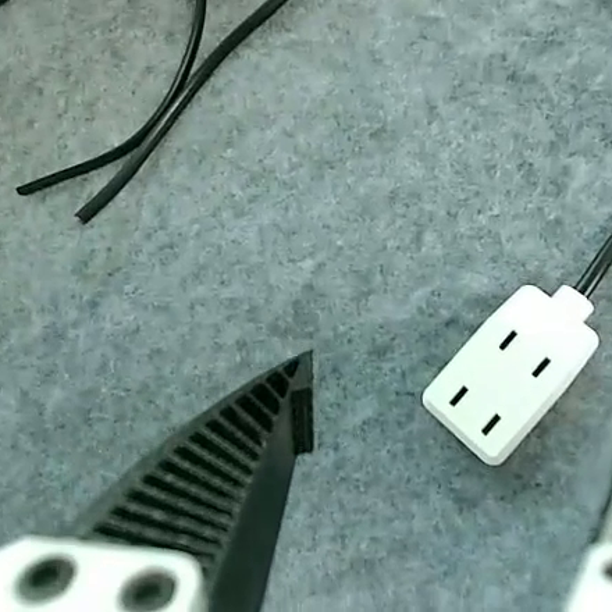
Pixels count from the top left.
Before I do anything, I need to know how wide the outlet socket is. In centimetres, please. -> approx. 2.9 cm
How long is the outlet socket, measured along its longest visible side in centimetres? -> approx. 5.6 cm
